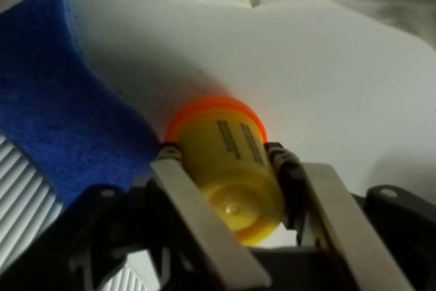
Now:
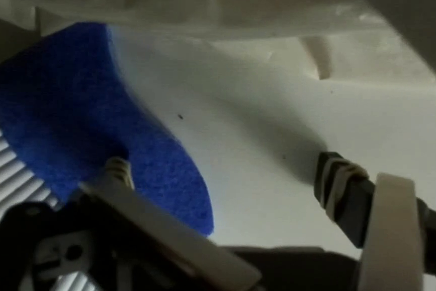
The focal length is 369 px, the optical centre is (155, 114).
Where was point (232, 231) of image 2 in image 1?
hidden
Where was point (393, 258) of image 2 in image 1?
on the gripper
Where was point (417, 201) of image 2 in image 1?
on the gripper
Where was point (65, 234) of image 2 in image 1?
on the gripper
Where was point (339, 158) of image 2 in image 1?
on the gripper
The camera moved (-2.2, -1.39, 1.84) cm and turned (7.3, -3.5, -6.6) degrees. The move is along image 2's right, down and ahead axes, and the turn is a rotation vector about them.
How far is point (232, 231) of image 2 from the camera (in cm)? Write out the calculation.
In image 1: hidden, so can't triangulate
Depth by eye ≈ 18.3 cm
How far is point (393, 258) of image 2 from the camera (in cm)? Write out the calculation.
In image 1: it moves with the camera, so can't triangulate
Depth by eye ≈ 8.2 cm
